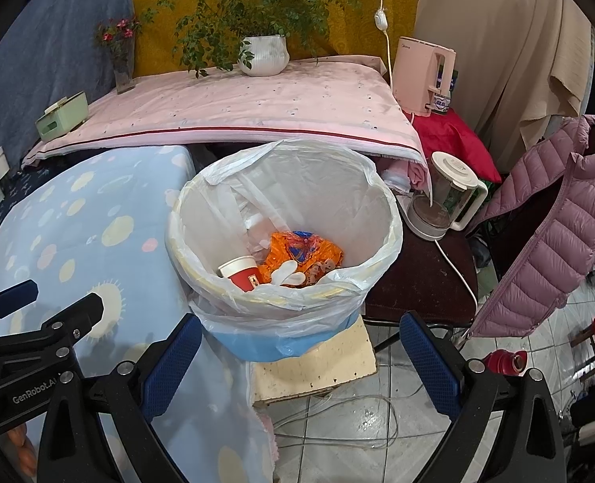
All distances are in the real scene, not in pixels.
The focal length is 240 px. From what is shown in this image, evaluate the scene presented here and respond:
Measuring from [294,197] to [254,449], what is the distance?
355 millimetres

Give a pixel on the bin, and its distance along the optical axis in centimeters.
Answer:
[283, 227], 41.7 centimeters

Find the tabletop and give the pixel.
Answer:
(81, 227)

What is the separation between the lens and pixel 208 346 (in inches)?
8.65

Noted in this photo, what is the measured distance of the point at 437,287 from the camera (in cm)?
51.1

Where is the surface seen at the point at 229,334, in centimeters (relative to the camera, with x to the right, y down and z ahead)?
(-6.0, 8.3, 20.2)

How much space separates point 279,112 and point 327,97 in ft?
0.532

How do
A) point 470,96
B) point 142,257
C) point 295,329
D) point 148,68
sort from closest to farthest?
point 295,329
point 142,257
point 470,96
point 148,68

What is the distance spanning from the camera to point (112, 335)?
16.0cm

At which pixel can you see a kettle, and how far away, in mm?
(445, 197), 536 mm

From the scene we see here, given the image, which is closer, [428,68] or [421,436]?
[428,68]

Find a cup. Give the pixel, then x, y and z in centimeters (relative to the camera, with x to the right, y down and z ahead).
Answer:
[242, 276], at (-8.0, 5.1, 34.8)

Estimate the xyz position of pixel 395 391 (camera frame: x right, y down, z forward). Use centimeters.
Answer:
(36.2, 55.6, 73.4)

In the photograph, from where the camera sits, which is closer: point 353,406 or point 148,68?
point 353,406

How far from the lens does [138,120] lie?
0.388 meters

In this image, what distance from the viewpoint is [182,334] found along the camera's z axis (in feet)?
0.288

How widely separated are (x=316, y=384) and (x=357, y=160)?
34.6 cm

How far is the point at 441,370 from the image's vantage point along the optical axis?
0.211 ft

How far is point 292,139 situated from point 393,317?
15.84 inches

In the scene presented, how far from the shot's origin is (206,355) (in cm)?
20.7

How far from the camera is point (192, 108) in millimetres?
422
